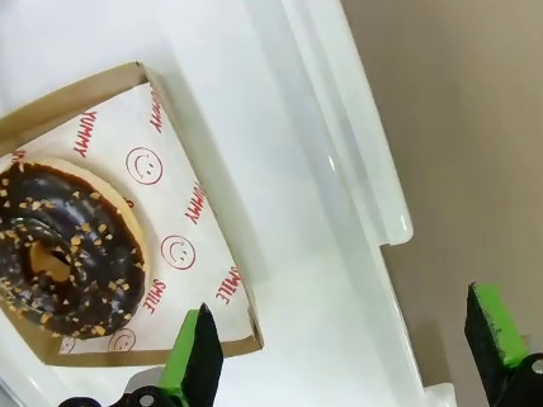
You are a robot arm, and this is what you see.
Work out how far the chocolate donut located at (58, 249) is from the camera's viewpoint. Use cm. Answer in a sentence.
In camera coordinates, the chocolate donut located at (58, 249) has a depth of 20 cm.
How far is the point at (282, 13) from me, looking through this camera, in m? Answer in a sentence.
Relative to the camera, the point at (282, 13) sits at a depth of 0.16 m.
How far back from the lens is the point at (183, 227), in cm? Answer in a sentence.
The camera sees the point at (183, 227) at a depth of 21 cm.
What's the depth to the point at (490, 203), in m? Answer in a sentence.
The camera is separated from the point at (490, 203) by 0.19 m.
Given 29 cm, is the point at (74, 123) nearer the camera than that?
yes
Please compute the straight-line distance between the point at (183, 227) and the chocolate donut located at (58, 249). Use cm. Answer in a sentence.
In the real scene, the point at (183, 227) and the chocolate donut located at (58, 249) are separated by 6 cm, point to point.
